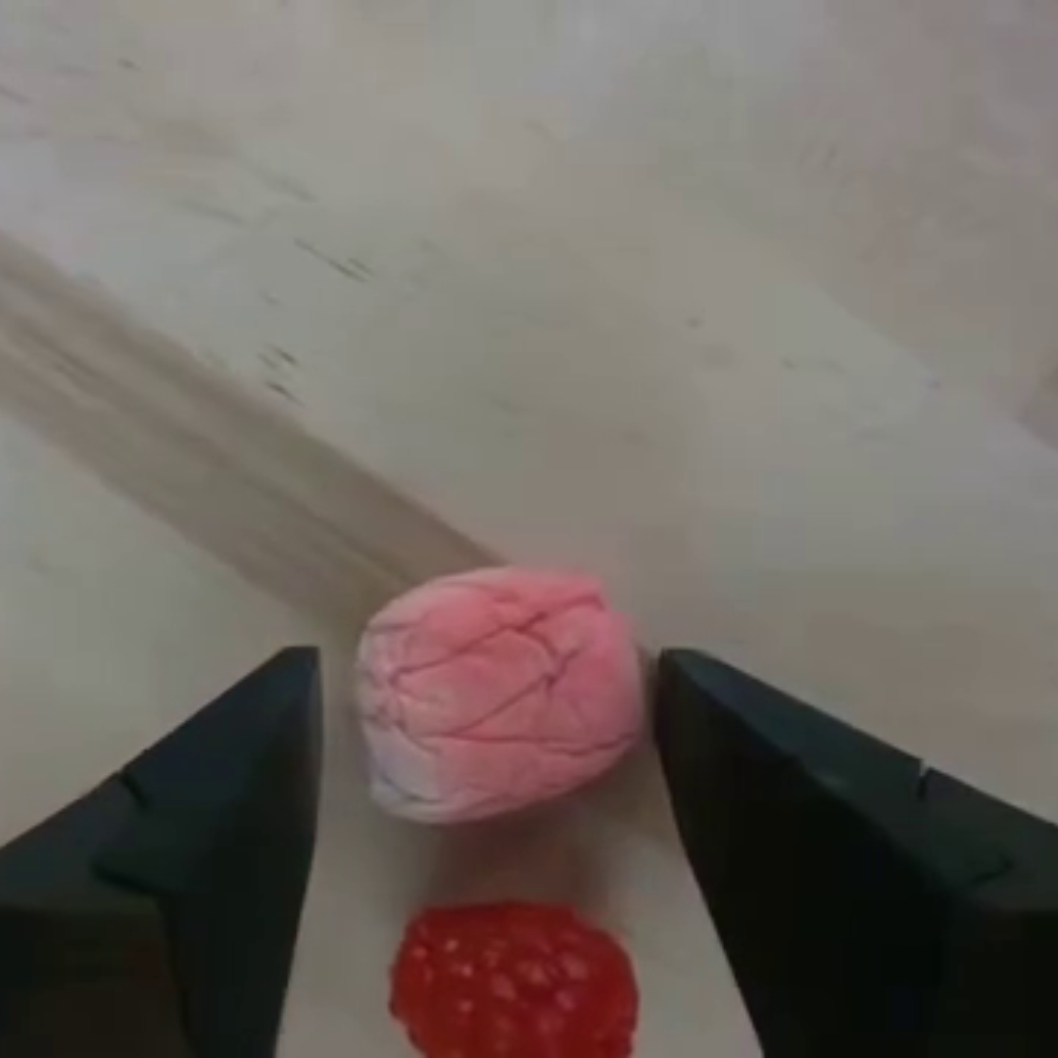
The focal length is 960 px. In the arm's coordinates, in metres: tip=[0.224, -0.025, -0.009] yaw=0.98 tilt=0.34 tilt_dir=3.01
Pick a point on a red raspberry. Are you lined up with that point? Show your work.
Red raspberry: at (509, 980)
Spot straight below the gripper: (519, 694)
Gap right in the picture ≈ 0.000 m
Gap up in the picture ≈ -0.030 m
Picture right, in the arm's axes = (cos(yaw), sin(yaw)) = (cos(0.98), sin(0.98)) = (0.557, 0.830)
Picture up, in the arm's axes = (-sin(yaw), cos(yaw)) = (-0.830, 0.557)
Move = gap right × picture right + gap up × picture up = 0.000 × (0.557, 0.830) + (-0.030) × (-0.830, 0.557) = (0.025, -0.017) m
Target = tip + move = (0.224, -0.025) + (0.025, -0.017) = (0.249, -0.042) m
Distance to move = √(0.025² + (-0.017)²) = 0.030 m
Lined up (within 0.02 m)? 0.030 ≥ 0.02, so no
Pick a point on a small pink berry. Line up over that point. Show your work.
Small pink berry: at (495, 692)
Spot straight below the gripper: (519, 694)
Gap right in the picture ≈ -0.001 m
Gap up in the picture ≈ 0.002 m
Picture right, in the arm's axes = (cos(yaw), sin(yaw)) = (cos(0.98), sin(0.98)) = (0.557, 0.830)
Picture up, in the arm's axes = (-sin(yaw), cos(yaw)) = (-0.830, 0.557)
Move = gap right × picture right + gap up × picture up = -0.001 × (0.557, 0.830) + 0.002 × (-0.830, 0.557) = (-0.002, 0.000) m
Target = tip + move = (0.224, -0.025) + (-0.002, 0.000) = (0.222, -0.025) m
Distance to move = √((-0.002)² + 0.000²) = 0.002 m
Lined up already (within 0.02 m)? 0.002 < 0.02, so yes
